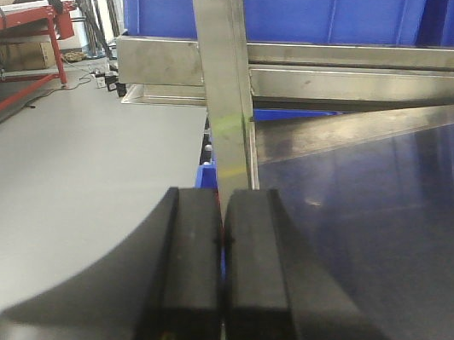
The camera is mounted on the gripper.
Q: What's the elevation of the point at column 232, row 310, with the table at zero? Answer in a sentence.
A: It's 163 mm up.
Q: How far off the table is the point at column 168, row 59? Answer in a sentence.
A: It's 81 mm up.
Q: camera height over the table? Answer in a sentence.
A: It's 221 mm up.
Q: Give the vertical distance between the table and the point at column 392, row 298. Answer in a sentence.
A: Its height is 0 mm.
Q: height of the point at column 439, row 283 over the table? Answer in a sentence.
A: It's 0 mm up.
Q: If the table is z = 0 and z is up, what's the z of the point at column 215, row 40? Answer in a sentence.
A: Its height is 113 mm.
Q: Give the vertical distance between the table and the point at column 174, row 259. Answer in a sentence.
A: It's 162 mm up.
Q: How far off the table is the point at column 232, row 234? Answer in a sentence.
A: It's 163 mm up.
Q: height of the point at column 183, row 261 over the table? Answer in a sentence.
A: It's 162 mm up.
